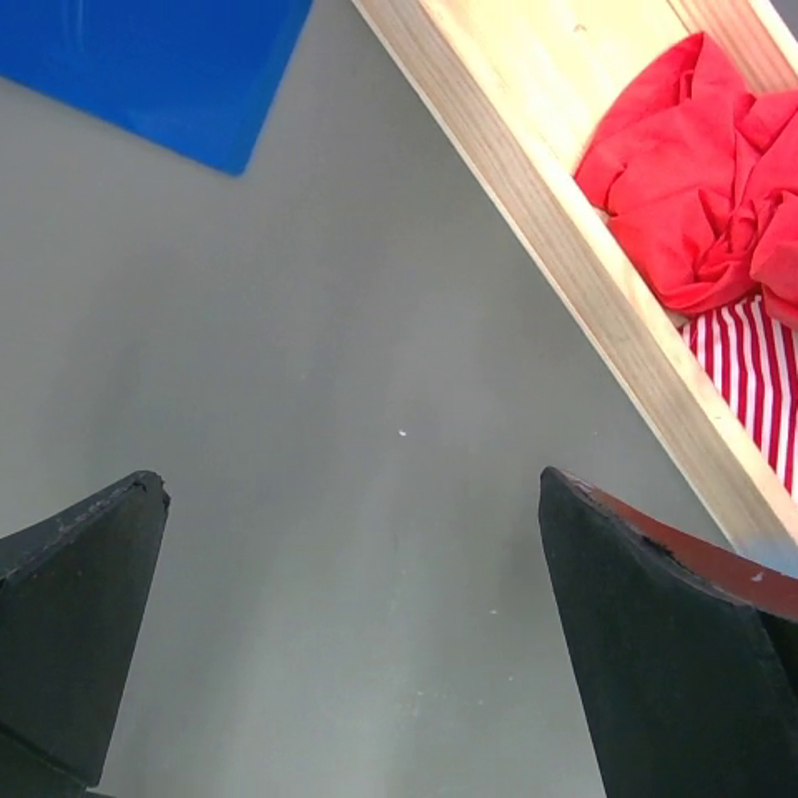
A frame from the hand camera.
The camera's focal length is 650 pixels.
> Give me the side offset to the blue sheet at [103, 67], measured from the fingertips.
14.3 centimetres to the left
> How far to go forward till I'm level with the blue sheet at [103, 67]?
Approx. 30.4 centimetres
